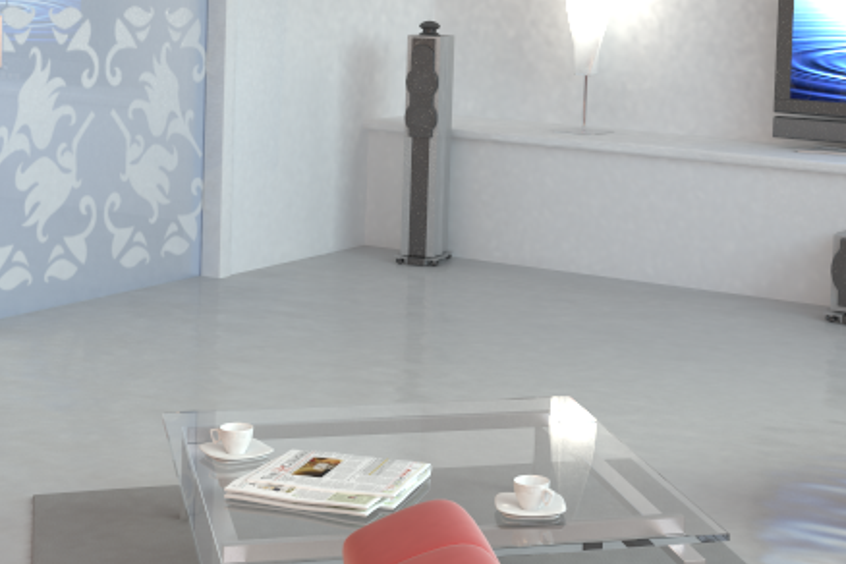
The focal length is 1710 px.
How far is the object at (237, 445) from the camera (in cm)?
404.7
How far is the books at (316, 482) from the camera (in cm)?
383.1
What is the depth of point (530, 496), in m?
3.683
